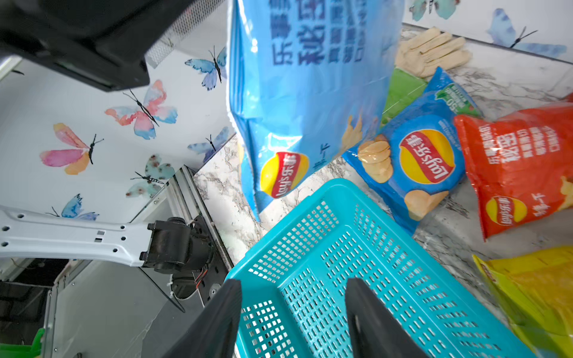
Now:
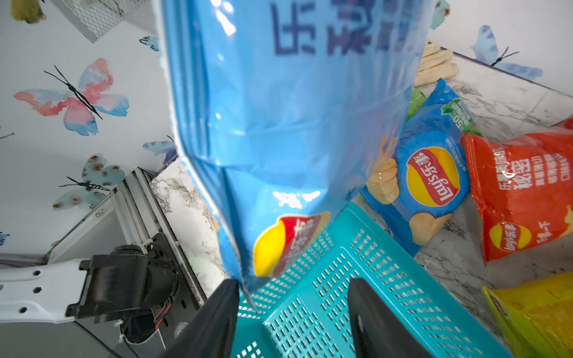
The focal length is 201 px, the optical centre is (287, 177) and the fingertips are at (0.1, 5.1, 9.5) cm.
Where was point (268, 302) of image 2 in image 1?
[281, 267]
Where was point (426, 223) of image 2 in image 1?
[421, 200]
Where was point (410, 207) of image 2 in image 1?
[404, 185]
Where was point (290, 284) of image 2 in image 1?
[300, 255]
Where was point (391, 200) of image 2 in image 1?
[386, 178]
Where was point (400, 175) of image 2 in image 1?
[393, 156]
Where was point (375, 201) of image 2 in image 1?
[373, 181]
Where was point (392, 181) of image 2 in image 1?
[386, 161]
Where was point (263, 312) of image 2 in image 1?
[278, 277]
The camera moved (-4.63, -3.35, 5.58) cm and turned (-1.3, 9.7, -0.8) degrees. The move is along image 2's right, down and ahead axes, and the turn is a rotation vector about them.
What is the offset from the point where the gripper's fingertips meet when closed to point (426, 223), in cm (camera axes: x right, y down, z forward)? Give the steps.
In image 1: (421, 200)
Lens distortion: small
Corrected for the turn = (421, 200) rotated by (1.3, -9.7, 0.8) degrees = (376, 195)
Disparity in x = 376 - 426 = -50 px
Pixels from centre = 376 - 287 = 89 px
Depth = (focal length * move right - pixels from centre * move ahead) / disparity = (201 * (-4.63) - 89 * 5.58) / (-50) = (-930.63 - 496.62) / (-50) = -1427.25 / (-50) = 28.5 cm
Right of the camera ~ 19.7 cm
Down from the camera ~ 6.1 cm
From the fingertips = (right, down, depth) - fingertips = (19.7, 6.1, 28.5) - (0.1, 5.1, 9.5) = (19.6, 1.0, 19.0) cm
Between the fingers? no
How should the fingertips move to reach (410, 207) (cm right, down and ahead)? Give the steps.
In image 1: (404, 185)
Lens distortion: small
Corrected for the turn = (404, 185) rotated by (1.3, -9.7, 0.8) degrees = (362, 181)
Disparity in x = 362 - 410 = -48 px
Pixels from centre = 362 - 287 = 75 px
Depth = (focal length * move right - pixels from centre * move ahead) / disparity = (201 * (-4.63) - 75 * 5.58) / (-48) = (-930.63 - 418.5) / (-48) = -1349.13 / (-48) = 28.1 cm
Right of the camera ~ 17.2 cm
Down from the camera ~ 3.9 cm
From the fingertips = (right, down, depth) - fingertips = (17.2, 3.9, 28.1) - (0.1, 5.1, 9.5) = (17.1, -1.2, 18.6) cm
Between the fingers? no
